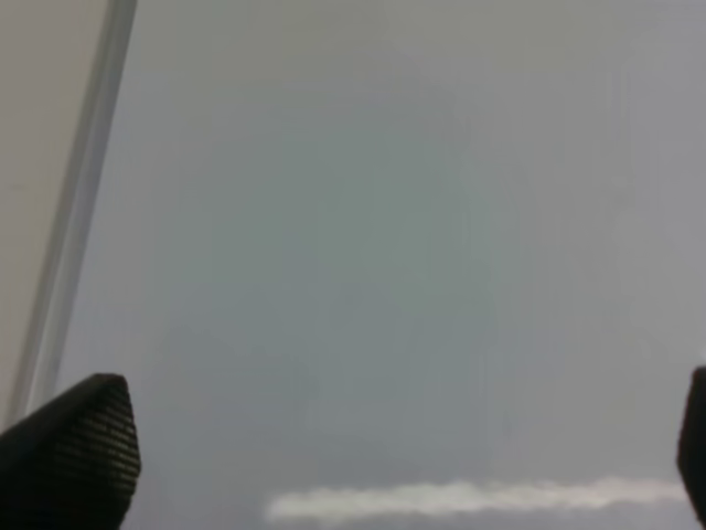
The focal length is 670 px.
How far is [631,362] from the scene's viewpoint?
0.38m

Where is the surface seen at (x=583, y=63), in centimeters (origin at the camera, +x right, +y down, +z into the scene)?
(15.7, -13.4, 45.9)

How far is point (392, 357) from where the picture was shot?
1.264ft

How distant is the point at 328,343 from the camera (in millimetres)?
389

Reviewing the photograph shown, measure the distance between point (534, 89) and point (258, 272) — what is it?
0.22 metres

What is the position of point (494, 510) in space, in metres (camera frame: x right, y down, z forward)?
(0.074, 0.130, 0.353)

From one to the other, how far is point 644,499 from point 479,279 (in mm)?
145

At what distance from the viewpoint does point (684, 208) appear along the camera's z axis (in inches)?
16.32

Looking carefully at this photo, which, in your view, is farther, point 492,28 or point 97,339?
point 492,28

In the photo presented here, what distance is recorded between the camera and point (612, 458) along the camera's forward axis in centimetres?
36.1

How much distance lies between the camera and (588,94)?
449 millimetres

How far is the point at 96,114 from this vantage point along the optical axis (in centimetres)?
45.4

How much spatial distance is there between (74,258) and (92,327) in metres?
0.05

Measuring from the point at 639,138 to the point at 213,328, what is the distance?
29.3 cm

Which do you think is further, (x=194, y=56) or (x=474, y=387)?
(x=194, y=56)

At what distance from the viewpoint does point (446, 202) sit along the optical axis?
42.1 centimetres

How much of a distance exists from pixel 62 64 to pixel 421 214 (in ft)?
0.90

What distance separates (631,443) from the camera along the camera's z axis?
364mm

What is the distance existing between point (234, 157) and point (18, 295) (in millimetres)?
155

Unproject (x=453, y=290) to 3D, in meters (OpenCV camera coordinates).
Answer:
(0.061, 0.018, 0.399)

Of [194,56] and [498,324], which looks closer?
[498,324]
